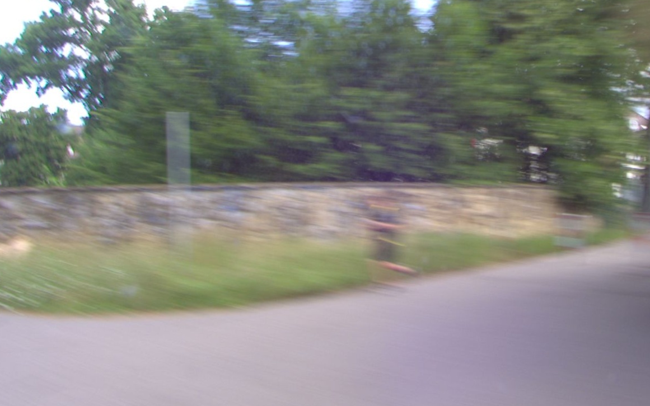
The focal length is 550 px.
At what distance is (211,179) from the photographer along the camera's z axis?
14.6m

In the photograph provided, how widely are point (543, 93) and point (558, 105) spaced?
2.69 ft

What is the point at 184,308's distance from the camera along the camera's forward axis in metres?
7.99

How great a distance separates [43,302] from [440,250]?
6564mm

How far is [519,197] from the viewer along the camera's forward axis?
15.5m

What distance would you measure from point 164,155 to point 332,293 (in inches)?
370

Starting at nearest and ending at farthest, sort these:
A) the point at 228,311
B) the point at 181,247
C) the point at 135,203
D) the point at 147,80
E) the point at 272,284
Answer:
1. the point at 228,311
2. the point at 272,284
3. the point at 181,247
4. the point at 135,203
5. the point at 147,80

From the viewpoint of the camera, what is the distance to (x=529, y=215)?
51.2 feet

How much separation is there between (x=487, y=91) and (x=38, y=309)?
1158 centimetres

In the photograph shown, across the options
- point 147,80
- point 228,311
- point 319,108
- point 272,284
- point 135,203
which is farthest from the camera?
point 147,80

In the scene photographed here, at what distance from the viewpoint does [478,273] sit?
9.89 meters

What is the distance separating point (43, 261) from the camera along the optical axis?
9.72 metres

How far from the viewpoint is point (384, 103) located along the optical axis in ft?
49.2

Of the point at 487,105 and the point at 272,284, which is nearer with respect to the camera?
the point at 272,284

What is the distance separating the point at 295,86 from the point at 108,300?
8.40 metres

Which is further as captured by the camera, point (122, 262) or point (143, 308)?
point (122, 262)

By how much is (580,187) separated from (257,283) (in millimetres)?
11482

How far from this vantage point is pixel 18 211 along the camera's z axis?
14134 mm

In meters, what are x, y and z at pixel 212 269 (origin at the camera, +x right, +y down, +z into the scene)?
(-1.80, 1.05, 9.34)

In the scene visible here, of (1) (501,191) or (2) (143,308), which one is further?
(1) (501,191)

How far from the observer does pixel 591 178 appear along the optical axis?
16482mm

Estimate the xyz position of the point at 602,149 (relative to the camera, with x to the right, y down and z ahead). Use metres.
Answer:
(8.81, -1.67, 16.44)

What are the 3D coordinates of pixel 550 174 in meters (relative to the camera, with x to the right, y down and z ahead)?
(7.93, -0.97, 18.45)
